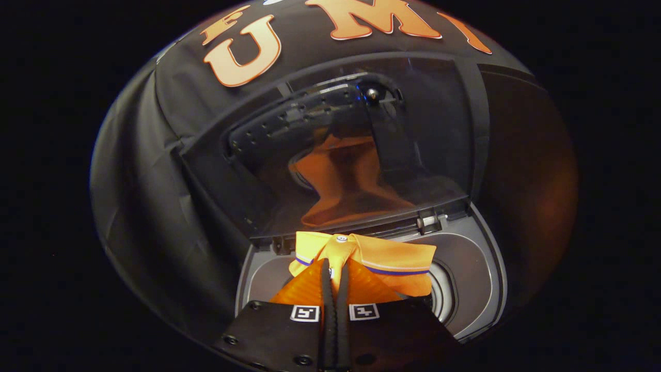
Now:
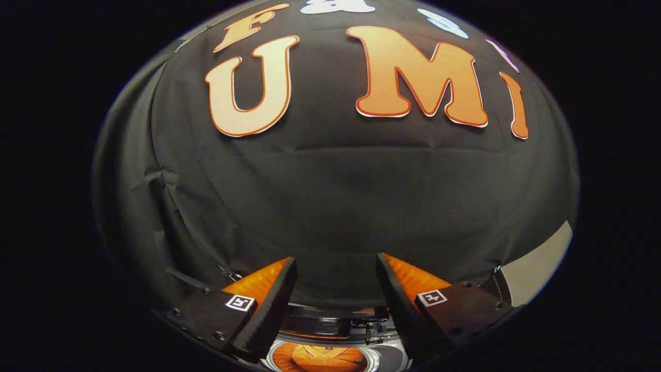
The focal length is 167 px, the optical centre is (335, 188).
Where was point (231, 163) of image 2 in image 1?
[244, 106]
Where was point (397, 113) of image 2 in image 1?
[364, 34]
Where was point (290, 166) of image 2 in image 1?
[296, 87]
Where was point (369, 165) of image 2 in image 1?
[358, 69]
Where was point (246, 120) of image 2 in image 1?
[249, 69]
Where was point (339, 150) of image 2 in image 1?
[330, 65]
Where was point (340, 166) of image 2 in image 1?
[335, 75]
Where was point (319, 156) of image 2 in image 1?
[316, 73]
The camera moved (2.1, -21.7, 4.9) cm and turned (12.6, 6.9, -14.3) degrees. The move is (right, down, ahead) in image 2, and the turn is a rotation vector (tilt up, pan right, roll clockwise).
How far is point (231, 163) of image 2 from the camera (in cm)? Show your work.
In image 1: (244, 106)
Lens distortion: too large to triangulate
Estimated depth ≈ 43.0 cm
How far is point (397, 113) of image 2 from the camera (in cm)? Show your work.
In image 1: (364, 34)
Lens distortion: too large to triangulate
Estimated depth ≈ 31.5 cm
